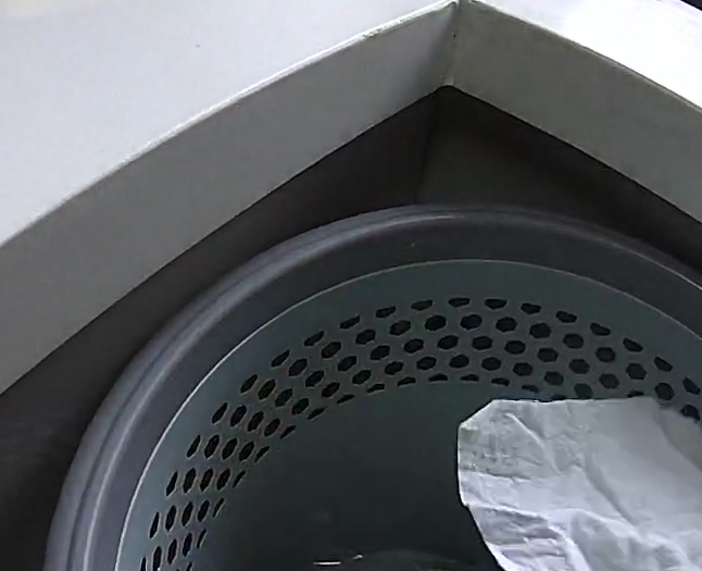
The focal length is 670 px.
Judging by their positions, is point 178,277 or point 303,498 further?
point 303,498

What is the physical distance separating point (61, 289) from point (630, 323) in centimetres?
20.1

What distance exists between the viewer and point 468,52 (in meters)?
0.227

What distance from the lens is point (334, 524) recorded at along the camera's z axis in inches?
12.44

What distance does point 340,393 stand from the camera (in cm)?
26.5

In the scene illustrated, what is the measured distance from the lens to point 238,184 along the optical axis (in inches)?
6.78

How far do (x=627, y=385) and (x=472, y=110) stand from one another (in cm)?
12.6

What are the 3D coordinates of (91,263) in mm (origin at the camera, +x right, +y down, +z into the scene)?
(-57, -6, 141)

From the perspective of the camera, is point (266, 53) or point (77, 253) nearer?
point (77, 253)

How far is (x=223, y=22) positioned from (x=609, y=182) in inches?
5.47

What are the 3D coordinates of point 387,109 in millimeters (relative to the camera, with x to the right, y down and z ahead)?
(12, -59, 215)

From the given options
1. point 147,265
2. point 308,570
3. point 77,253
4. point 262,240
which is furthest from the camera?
point 308,570

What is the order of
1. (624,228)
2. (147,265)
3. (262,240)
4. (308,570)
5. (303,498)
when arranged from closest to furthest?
(147,265)
(262,240)
(624,228)
(303,498)
(308,570)

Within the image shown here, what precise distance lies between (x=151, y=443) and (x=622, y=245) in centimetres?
17.2

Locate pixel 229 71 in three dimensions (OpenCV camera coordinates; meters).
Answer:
(-0.030, -0.056, 0.163)

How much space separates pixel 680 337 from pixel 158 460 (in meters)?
0.190

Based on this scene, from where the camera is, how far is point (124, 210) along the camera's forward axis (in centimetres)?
14.2

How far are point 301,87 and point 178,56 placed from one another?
3.4cm

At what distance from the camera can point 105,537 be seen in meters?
0.151

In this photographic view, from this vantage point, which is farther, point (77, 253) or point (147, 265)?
point (147, 265)

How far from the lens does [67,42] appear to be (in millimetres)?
176

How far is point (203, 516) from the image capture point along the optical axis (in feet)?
0.741

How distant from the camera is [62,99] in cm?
15.2
